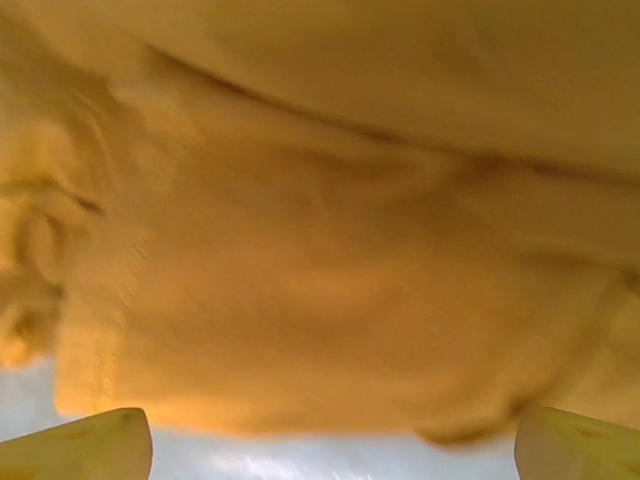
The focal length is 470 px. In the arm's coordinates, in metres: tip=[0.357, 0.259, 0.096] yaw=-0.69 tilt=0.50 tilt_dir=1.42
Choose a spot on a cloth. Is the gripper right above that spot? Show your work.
Cloth: at (345, 259)
Going straight down, the gripper lands at: (384, 357)
Gap right in the picture: about -0.012 m
Gap up in the picture: about 0.032 m
Picture right, in the arm's axes = (cos(yaw), sin(yaw)) = (cos(-0.69), sin(-0.69)) = (0.771, -0.637)
Picture up, in the arm's axes = (-sin(yaw), cos(yaw)) = (0.637, 0.771)
Move = gap right * picture right + gap up * picture up = -0.012 * (0.771, -0.637) + 0.032 * (0.637, 0.771) = (0.011, 0.032) m
Goal = tip + move = (0.357, 0.259) + (0.011, 0.032) = (0.368, 0.291) m
Distance to move = sqrt(0.011^2 + 0.032^2) = 0.034 m
Lined up (within 0.02 m)? 0.034 >= 0.02, so no
